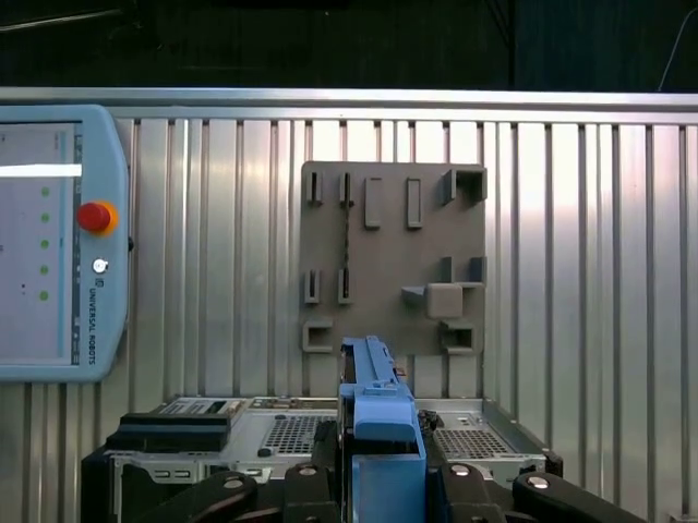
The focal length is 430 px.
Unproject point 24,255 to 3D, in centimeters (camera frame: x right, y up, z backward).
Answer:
(-34.6, 1.3, -45.8)

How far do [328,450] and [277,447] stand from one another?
241 mm

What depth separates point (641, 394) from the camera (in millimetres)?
494

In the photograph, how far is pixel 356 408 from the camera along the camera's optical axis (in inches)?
5.26

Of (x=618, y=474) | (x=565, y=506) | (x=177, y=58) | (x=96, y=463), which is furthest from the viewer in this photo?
(x=177, y=58)

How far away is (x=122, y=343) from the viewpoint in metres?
0.487

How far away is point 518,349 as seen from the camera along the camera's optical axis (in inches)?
19.46

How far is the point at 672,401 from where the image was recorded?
494 millimetres

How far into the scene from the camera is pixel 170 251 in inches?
19.28

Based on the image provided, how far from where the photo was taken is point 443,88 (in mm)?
1311

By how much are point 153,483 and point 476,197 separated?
0.406 metres

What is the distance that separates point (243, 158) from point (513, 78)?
1070 mm

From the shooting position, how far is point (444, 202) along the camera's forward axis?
18.92 inches

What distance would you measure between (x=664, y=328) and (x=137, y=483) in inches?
22.09

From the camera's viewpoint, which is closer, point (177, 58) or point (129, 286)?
point (129, 286)

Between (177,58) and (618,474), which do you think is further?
(177,58)

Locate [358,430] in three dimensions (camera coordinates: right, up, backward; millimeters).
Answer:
(3, -48, -128)

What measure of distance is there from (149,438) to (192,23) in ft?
4.423

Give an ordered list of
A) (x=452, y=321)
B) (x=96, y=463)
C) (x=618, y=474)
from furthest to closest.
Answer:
1. (x=618, y=474)
2. (x=452, y=321)
3. (x=96, y=463)

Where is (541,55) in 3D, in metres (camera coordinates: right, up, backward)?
(0.600, 0.659, -1.325)

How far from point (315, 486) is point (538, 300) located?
45.6 centimetres

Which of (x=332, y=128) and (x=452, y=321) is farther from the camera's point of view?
(x=332, y=128)

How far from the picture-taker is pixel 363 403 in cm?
13.5
